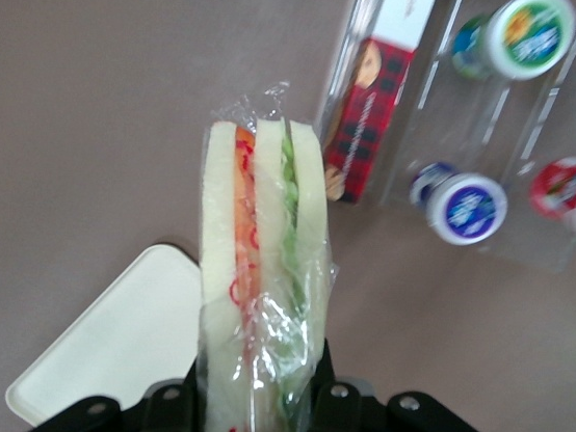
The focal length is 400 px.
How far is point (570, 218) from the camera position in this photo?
0.279 m

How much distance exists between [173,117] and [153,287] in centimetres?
22.3

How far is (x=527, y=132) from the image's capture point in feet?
1.484

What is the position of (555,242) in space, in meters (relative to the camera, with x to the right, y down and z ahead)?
(0.337, 0.033, 0.495)

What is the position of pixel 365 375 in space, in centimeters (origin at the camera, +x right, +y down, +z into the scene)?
(11.0, 22.7, 56.5)

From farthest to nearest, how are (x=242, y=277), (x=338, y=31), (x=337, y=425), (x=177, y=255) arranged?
(x=177, y=255)
(x=338, y=31)
(x=242, y=277)
(x=337, y=425)

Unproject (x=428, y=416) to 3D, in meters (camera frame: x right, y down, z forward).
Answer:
(0.034, 0.048, 0.095)

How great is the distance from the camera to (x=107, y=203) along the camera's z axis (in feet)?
1.659

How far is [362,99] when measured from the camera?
34.8 cm

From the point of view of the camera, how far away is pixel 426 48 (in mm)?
420

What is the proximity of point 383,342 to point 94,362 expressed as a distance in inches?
16.21

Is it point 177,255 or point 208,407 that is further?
point 177,255

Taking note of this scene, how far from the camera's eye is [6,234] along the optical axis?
0.525 meters

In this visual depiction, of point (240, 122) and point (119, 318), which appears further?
point (119, 318)

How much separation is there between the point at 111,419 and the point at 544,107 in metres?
0.508

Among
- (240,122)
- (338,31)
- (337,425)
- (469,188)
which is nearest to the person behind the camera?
(337,425)

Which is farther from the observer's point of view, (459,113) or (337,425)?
(459,113)

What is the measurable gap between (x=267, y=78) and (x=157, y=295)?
1.031 ft

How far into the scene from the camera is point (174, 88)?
1.512 ft

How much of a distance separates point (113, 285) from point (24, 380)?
226 millimetres

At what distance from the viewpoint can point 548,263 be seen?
50.4 cm

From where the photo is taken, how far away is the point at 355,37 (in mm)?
431

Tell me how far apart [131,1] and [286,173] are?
1.285 feet
